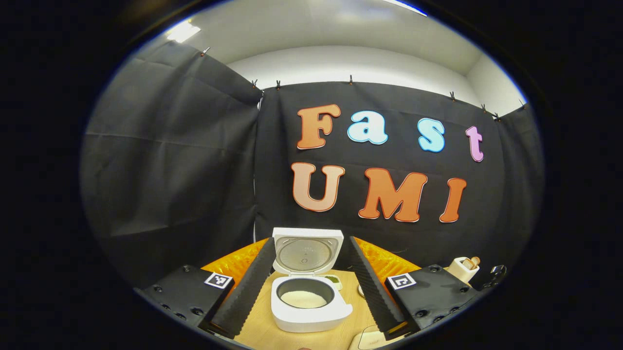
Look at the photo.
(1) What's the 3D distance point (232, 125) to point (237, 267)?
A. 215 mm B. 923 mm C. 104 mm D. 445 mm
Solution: B.
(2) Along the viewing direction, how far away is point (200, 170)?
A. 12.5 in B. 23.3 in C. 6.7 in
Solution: B.
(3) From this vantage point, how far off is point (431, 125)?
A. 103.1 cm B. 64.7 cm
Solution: B.
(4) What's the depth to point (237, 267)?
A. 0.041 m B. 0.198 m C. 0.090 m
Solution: C.
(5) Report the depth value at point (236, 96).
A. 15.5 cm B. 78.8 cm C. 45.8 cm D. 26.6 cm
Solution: B.
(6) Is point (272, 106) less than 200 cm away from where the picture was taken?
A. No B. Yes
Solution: B.
